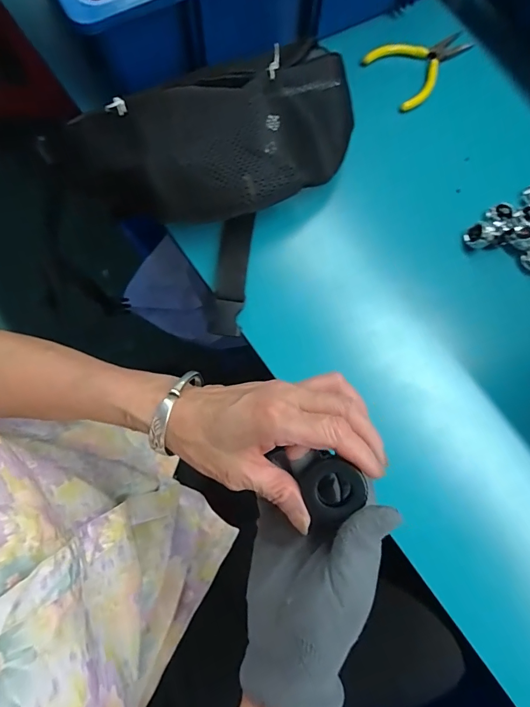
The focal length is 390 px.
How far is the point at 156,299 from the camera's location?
82.8cm

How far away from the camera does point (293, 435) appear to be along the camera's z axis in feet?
0.719

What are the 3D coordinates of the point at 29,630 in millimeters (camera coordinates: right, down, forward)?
(-126, 149, 209)

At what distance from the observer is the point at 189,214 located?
1.151 ft

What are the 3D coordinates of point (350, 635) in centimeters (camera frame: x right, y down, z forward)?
(4.7, 15.6, 21.6)

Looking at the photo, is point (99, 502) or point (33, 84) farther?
point (33, 84)

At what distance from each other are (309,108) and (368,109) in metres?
0.103

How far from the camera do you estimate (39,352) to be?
28.3 centimetres

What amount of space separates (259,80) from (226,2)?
0.067 m

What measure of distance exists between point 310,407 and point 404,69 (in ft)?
1.337

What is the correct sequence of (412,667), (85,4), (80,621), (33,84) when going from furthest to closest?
(33,84) > (412,667) > (85,4) > (80,621)

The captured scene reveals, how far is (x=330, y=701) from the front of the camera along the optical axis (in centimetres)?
21.5

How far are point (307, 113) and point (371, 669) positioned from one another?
0.496 metres

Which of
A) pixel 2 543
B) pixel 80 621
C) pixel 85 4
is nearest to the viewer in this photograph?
pixel 2 543

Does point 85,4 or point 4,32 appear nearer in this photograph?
point 85,4

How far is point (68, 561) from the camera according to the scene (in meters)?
0.242

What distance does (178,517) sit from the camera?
41.9 centimetres

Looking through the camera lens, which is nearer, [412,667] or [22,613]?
[22,613]

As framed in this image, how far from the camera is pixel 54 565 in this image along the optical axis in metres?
0.227

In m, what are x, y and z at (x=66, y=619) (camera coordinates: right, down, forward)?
(-0.119, 0.159, 0.233)

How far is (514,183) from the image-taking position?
401 mm

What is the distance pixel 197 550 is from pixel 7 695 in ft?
0.837

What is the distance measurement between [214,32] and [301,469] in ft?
1.273
